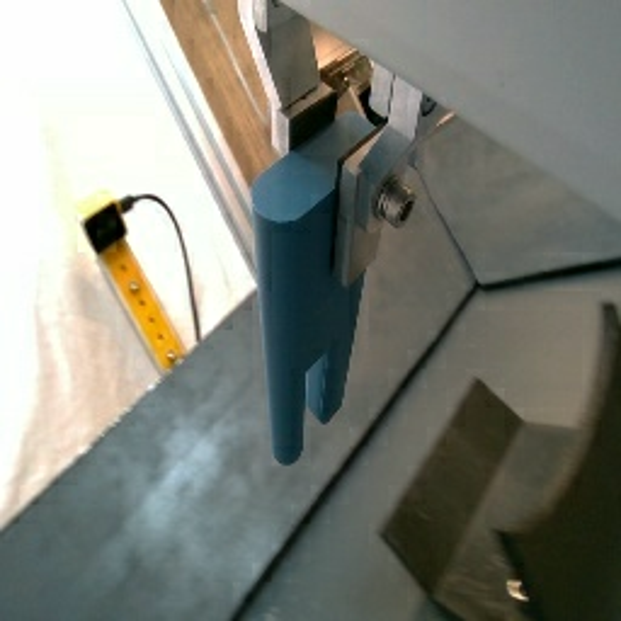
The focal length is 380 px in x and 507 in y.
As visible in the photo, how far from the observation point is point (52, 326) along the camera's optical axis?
0.451 meters

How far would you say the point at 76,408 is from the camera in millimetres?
454

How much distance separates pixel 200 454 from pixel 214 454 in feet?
0.049

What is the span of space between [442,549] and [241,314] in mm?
311

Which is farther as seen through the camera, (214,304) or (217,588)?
(214,304)

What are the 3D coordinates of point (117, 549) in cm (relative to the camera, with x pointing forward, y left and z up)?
(34.1, 16.8, -16.1)

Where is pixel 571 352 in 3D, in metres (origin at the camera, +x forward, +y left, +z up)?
(0.301, -0.214, -0.024)

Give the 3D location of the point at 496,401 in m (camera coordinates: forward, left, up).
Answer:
(0.278, -0.142, -0.049)

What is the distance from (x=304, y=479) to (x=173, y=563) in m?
0.128

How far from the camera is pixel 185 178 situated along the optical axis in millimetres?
551

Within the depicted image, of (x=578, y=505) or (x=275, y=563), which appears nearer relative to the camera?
(x=578, y=505)

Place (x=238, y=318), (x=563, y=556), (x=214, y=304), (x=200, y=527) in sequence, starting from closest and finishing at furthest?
1. (x=563, y=556)
2. (x=200, y=527)
3. (x=238, y=318)
4. (x=214, y=304)

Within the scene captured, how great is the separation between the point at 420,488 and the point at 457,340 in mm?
204

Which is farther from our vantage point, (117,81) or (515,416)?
(117,81)

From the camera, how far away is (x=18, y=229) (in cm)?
44.9

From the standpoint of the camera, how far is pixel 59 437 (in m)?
0.440

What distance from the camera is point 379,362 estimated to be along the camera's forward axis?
426mm

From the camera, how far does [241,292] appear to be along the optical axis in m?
0.578

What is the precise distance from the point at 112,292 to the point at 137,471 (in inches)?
8.42

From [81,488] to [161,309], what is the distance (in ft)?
0.598

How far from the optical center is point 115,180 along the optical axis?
509mm

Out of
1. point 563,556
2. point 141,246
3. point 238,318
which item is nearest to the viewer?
point 563,556

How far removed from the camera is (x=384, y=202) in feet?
0.360
